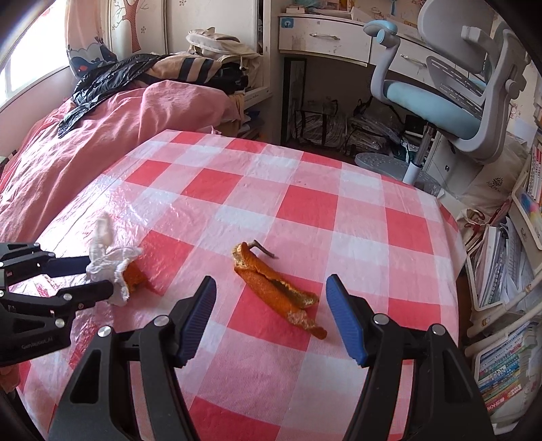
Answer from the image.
What's farther from the viewpoint: pixel (x=213, y=314) or pixel (x=288, y=103)?
Answer: Pixel (x=288, y=103).
Which one is farther, camera-wise: pixel (x=345, y=367) or pixel (x=417, y=277)?
Answer: Pixel (x=417, y=277).
Ranking pixel (x=238, y=374) and pixel (x=234, y=90) by distance from the camera, which comes out farther?
Answer: Pixel (x=234, y=90).
distance from camera to pixel (x=179, y=116)?
Answer: Approximately 0.378 m.
what's the real distance pixel (x=179, y=116) to pixel (x=288, y=103)
Answer: Approximately 0.836 m.
